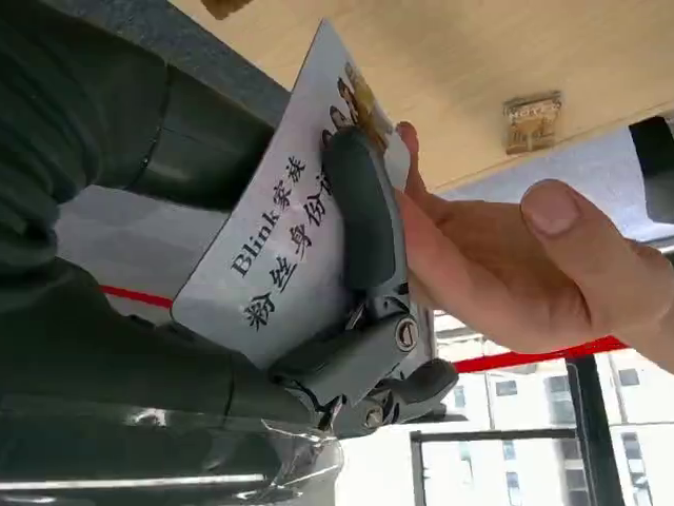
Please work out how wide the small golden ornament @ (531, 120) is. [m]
0.05
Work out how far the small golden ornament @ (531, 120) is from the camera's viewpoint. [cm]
47
